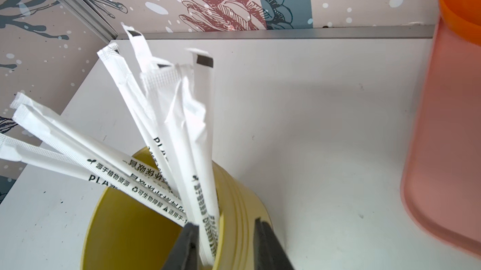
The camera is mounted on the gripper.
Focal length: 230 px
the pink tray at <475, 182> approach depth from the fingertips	9.2 centimetres
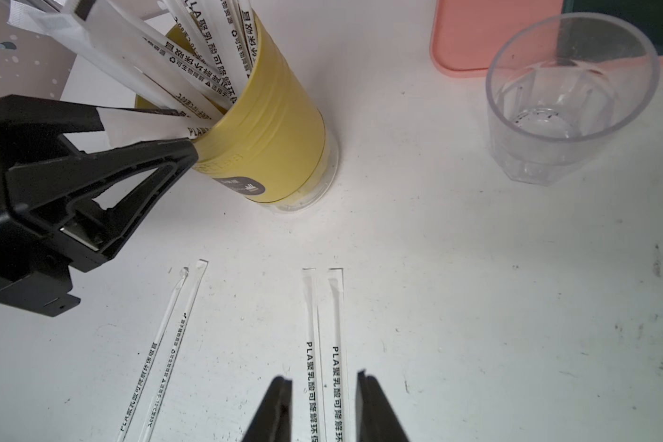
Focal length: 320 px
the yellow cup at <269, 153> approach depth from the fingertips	17.0 centimetres
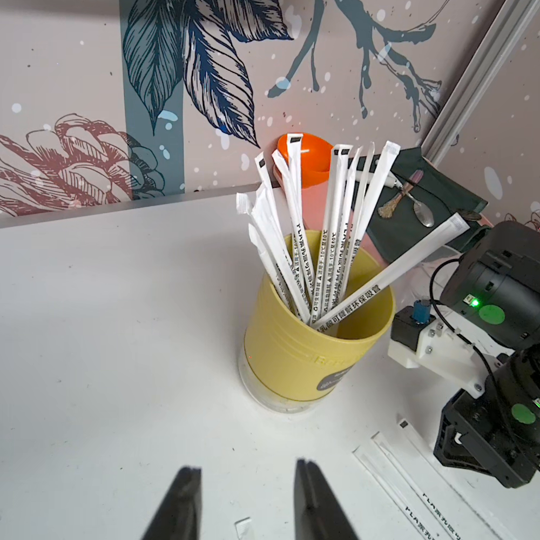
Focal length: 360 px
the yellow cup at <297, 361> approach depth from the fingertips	18.2 centimetres
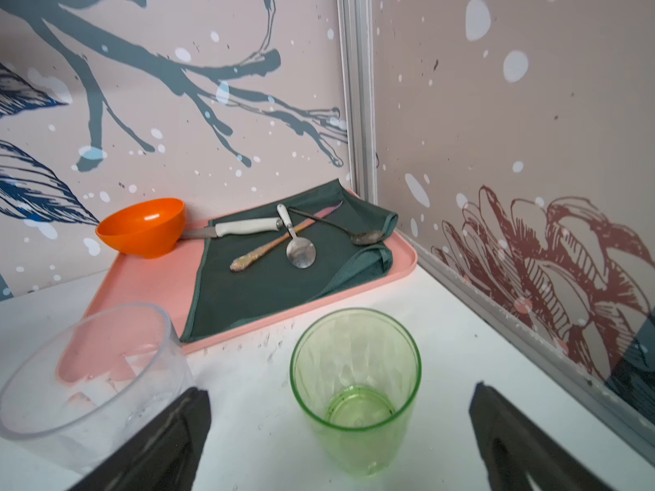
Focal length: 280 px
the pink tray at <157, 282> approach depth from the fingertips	23.7 centimetres
